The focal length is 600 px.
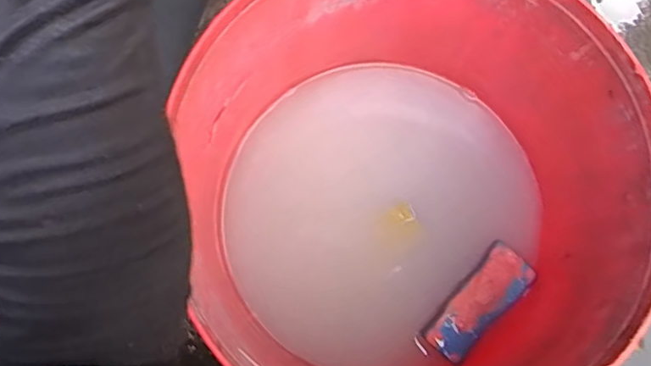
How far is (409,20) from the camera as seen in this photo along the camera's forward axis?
481 millimetres

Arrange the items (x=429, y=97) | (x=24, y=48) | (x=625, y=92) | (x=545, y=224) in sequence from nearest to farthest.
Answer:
(x=24, y=48) → (x=625, y=92) → (x=545, y=224) → (x=429, y=97)

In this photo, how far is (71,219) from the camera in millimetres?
210

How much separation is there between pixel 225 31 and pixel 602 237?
29.0 centimetres

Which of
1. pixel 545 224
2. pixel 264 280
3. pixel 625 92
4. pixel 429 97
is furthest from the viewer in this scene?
pixel 429 97

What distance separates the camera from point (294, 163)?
66.1cm

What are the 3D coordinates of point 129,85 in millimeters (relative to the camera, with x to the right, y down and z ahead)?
(-67, -33, 203)

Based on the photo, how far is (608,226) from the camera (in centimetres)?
41.2

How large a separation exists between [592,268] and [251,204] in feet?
1.16

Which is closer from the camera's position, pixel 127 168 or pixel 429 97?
pixel 127 168

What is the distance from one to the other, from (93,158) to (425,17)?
333mm

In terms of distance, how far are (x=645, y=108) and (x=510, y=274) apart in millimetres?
182

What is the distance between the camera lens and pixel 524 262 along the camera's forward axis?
0.50 m

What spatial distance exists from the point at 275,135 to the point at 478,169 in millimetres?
238

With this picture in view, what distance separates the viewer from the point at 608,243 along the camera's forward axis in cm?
41.0

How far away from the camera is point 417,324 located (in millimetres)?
497

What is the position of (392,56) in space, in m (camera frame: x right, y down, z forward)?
(0.061, -0.114, 0.540)

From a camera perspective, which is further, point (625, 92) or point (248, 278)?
point (248, 278)

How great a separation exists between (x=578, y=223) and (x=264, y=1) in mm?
278

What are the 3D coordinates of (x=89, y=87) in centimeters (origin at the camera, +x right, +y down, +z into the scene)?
(-7.7, -3.1, 19.3)

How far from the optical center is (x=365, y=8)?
1.488 feet

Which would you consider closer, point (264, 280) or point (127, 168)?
point (127, 168)

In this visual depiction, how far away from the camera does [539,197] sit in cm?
51.4
